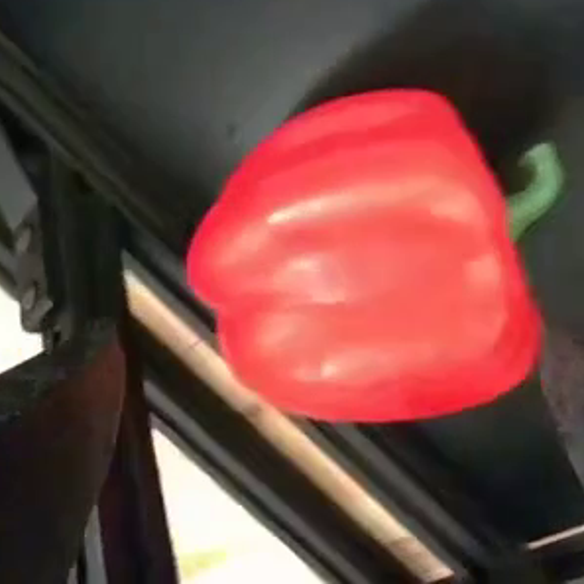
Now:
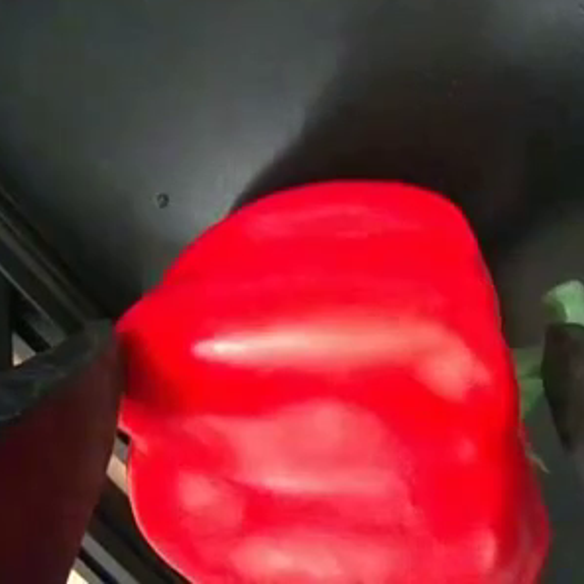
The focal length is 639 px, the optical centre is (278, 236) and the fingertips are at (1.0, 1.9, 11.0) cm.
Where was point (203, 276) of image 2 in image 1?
[254, 179]
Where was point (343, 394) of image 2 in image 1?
[366, 230]
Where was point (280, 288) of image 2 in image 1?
[310, 174]
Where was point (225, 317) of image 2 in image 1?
[271, 203]
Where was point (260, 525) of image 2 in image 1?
[319, 332]
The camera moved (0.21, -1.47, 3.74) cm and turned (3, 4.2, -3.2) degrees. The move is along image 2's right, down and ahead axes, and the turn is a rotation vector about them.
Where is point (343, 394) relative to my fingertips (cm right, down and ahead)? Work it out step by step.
Match in image 1: (366, 230)
Lens distortion: small
Corrected for the turn = (366, 230) rotated by (-3, -4.2, 3.2) degrees = (318, 267)
Disparity in y = 267 − 394 = -127 px
Pixels from centre = 267 − 236 = 31 px
Depth = (focal length × move down − pixels from centre × move ahead) ÷ disparity = (639 × (-1.47) − 31 × 3.74) ÷ (-127) = (-939.33 − 115.94) ÷ (-127) = -1055.27 ÷ (-127) = 8.3 cm
Right of the camera = (x − centre x) × depth ÷ focal length = (343 − 278) × 8.3 ÷ 639 = 0.8 cm
Down from the camera = (y − centre y) × depth ÷ focal length = (394 − 236) × 8.3 ÷ 639 = 2.1 cm
Offset = (right, down, depth) − fingertips = (0.8, 2.1, 8.3) − (1.0, 1.9, 11.0) = (-0.2, 0.2, -2.7) cm
Between the fingers? maybe
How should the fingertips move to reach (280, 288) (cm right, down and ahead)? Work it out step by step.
Match in image 1: (310, 174)
Lens distortion: small
Corrected for the turn = (310, 174) rotated by (-3, -4.2, 3.2) degrees = (266, 208)
Disparity in y = 208 − 288 = -80 px
Pixels from centre = 208 − 236 = -28 px
Depth = (focal length × move down − pixels from centre × move ahead) ÷ disparity = (639 × (-1.47) − (-28) × 3.74) ÷ (-80) = (-939.33 − (-104.72)) ÷ (-80) = -834.61 ÷ (-80) = 10.4 cm
Right of the camera = (x − centre x) × depth ÷ focal length = (280 − 278) × 10.4 ÷ 639 = 0.0 cm
Down from the camera = (y − centre y) × depth ÷ focal length = (288 − 236) × 10.4 ÷ 639 = 0.8 cm
Offset = (right, down, depth) − fingertips = (0.0, 0.8, 10.4) − (1.0, 1.9, 11.0) = (-1.0, -1.1, -0.6) cm
Between the fingers? maybe
